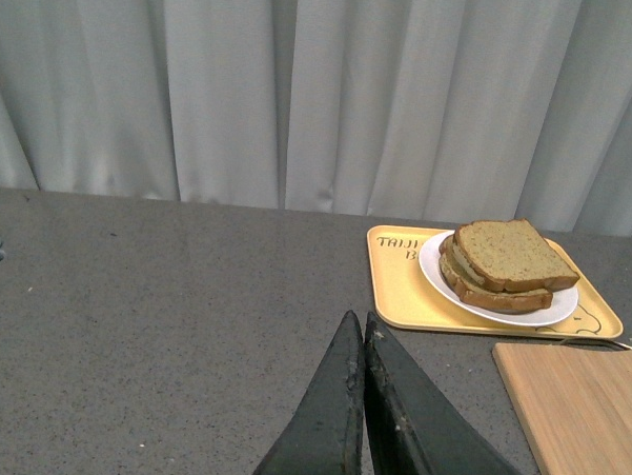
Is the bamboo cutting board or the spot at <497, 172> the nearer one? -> the bamboo cutting board
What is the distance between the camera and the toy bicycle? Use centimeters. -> I can't spot any toy bicycle.
